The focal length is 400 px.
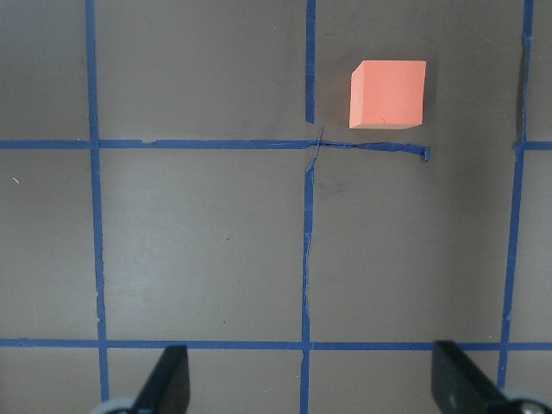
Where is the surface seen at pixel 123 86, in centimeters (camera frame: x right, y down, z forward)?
(-17.2, -13.7, 44.9)

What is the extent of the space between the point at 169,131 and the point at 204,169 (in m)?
0.06

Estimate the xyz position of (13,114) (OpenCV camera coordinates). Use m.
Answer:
(-0.301, -0.107, 0.455)

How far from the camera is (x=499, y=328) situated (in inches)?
18.80

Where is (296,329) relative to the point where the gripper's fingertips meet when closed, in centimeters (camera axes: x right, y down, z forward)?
(1.1, 8.7, 32.0)

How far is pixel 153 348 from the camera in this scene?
486 mm

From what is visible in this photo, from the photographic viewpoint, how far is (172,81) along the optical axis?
17.63 inches

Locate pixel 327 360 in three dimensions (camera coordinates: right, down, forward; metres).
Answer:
(0.061, 0.184, 0.484)

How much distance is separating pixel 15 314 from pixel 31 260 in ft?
0.23

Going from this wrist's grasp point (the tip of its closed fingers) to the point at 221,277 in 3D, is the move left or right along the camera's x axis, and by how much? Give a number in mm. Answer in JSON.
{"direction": "left", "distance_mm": 78}

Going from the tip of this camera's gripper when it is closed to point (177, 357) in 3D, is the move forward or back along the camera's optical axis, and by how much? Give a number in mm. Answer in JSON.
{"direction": "back", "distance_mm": 26}

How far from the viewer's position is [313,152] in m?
0.46

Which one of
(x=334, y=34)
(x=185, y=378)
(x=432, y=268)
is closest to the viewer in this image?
(x=185, y=378)

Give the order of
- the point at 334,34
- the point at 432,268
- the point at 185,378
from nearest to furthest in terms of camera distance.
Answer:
1. the point at 185,378
2. the point at 334,34
3. the point at 432,268

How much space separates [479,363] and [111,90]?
1.765ft

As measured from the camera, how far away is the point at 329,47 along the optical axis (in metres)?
0.44

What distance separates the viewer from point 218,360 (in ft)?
1.59

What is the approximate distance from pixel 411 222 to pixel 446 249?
0.05 meters

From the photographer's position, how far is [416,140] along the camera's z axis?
1.485 ft

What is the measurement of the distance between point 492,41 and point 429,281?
0.28m

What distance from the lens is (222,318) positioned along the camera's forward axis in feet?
1.57

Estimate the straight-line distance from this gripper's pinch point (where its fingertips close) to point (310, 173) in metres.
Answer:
0.31

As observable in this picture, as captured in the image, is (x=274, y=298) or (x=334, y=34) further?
(x=274, y=298)

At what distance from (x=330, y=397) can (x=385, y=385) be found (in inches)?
2.71

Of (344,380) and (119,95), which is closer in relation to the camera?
(119,95)

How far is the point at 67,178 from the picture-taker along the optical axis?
1.517 ft

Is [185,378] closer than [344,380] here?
Yes
